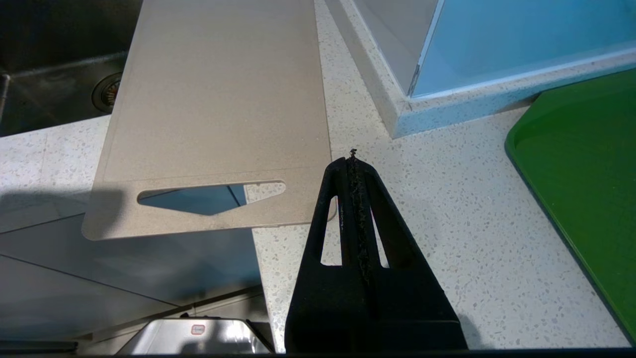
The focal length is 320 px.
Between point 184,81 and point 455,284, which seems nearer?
point 455,284

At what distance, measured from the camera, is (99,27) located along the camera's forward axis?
67.2 cm

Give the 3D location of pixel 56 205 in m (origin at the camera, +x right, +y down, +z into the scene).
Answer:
(-0.291, 0.027, 0.359)

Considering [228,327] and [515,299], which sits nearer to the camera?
[515,299]

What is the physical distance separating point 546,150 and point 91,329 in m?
1.22

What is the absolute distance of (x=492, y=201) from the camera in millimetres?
328

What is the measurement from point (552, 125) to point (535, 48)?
9.4 cm

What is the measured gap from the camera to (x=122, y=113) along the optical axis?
39.4 cm

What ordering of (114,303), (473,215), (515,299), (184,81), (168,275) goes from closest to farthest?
1. (515,299)
2. (473,215)
3. (184,81)
4. (168,275)
5. (114,303)

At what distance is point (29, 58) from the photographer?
0.69 meters

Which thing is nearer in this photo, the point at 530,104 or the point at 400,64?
the point at 400,64

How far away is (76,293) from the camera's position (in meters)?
0.65

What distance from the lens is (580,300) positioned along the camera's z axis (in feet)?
0.93

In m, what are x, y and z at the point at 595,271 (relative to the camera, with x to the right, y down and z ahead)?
(0.248, 0.080, 0.284)

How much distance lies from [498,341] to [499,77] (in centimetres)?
25.7

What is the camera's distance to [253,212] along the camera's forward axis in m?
0.32

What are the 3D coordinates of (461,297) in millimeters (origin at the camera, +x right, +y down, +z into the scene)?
(129, 103, 287)

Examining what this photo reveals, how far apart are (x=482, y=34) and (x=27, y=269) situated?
2.204 ft

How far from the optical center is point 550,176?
0.34 metres

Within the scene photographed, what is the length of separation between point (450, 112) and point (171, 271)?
0.61 metres

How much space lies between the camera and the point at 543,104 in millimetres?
345

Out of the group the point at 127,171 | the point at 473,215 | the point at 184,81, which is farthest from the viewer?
the point at 184,81

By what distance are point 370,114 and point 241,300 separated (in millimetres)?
926
